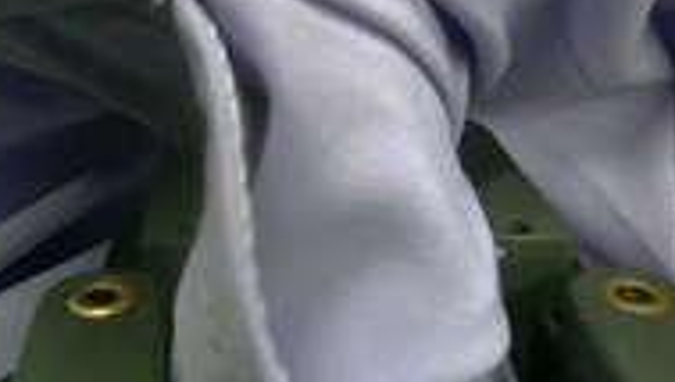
How far does the camera sit from the spot at pixel (x=637, y=55)?
Answer:
11.9cm
How far off is the spot at pixel (x=391, y=380) from whoever took this picture?
Answer:
7.2cm
Could you work out the distance between the spot at pixel (x=416, y=105) and the spot at pixel (x=441, y=41)?
Answer:
1.1cm
Estimate how far from the lens the spot at pixel (x=416, y=105) is.
Answer:
7.9cm
If I'm looking through this camera, how far away is the spot at pixel (x=383, y=144)?
Answer:
7.5cm
Guess how far the spot at pixel (x=333, y=73) is from the lens.
Answer:
7.5cm
If you stretched a string from the spot at pixel (x=155, y=319) straight to the spot at pixel (x=637, y=55), how long would it be?
Answer:
8.4cm
Depth estimate for the spot at pixel (x=441, y=41), please.
Answer:
8.7cm
